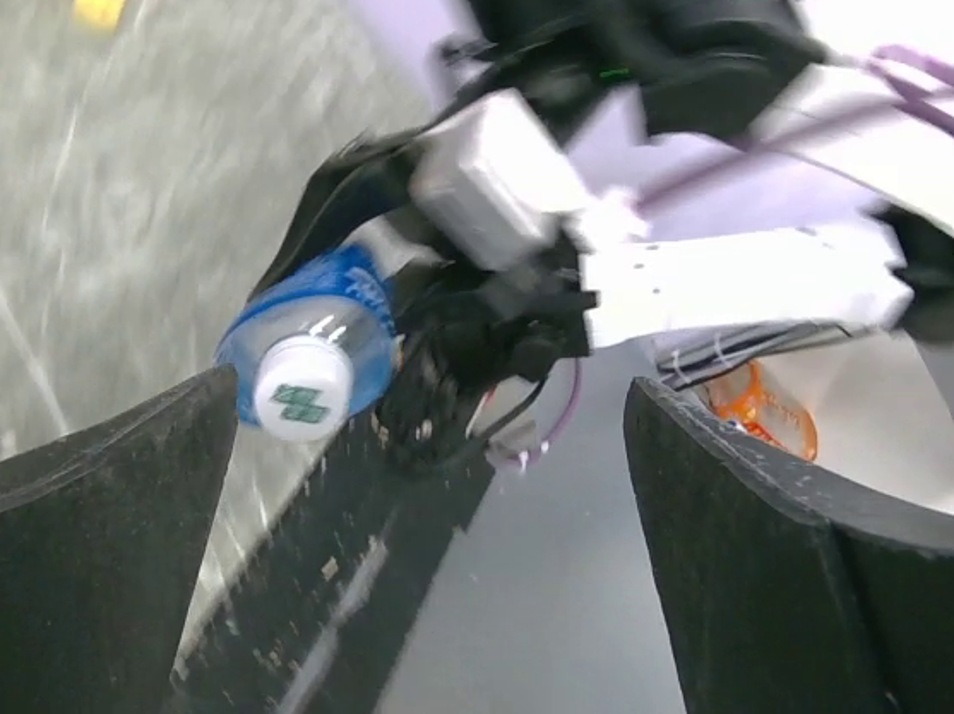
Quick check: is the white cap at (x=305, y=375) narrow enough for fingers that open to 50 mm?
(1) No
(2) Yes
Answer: (2)
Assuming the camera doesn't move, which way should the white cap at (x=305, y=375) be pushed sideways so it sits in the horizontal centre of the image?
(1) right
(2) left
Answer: (1)
